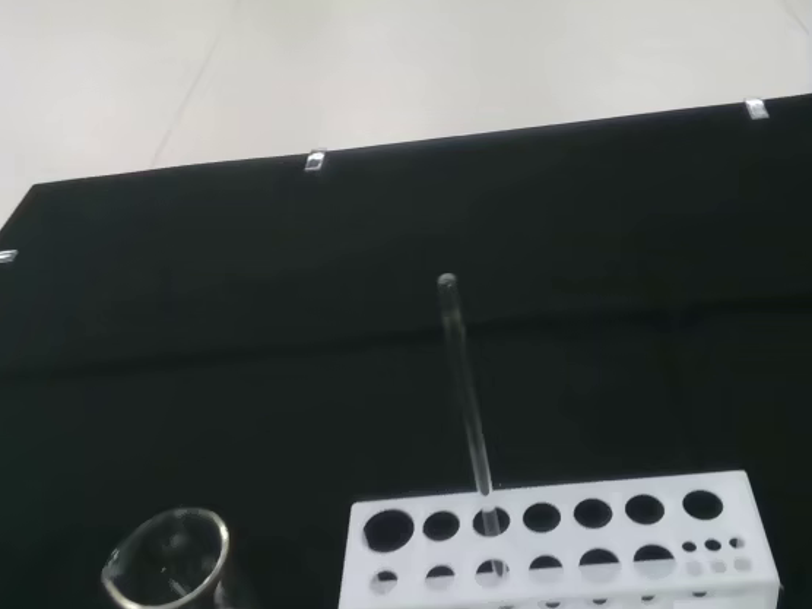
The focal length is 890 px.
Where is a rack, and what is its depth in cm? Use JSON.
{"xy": [554, 546], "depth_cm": 48.5}
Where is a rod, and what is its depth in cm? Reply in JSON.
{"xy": [466, 384], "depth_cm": 44.9}
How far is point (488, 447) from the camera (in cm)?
66.1
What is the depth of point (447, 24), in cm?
303.2
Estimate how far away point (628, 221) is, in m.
0.864
